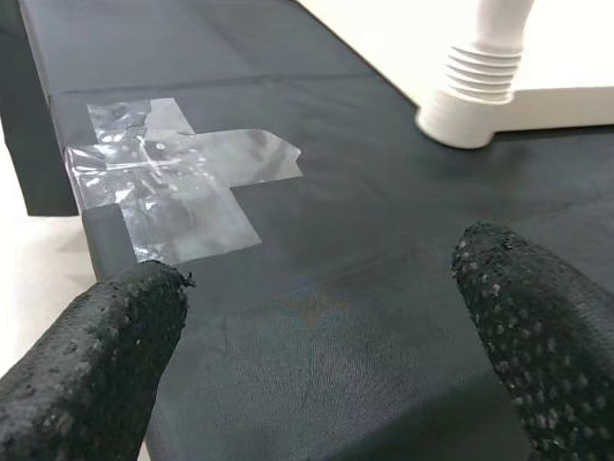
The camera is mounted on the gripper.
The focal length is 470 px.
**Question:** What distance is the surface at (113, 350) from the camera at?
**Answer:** About 0.068 m.

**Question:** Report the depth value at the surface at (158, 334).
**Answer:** Looks like 0.085 m.

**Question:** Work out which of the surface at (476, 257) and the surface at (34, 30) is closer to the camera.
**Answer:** The surface at (476, 257) is in front.

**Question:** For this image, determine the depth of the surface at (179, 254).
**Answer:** Somewhere near 0.203 m.

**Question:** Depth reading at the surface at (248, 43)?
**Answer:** Approximately 0.399 m.

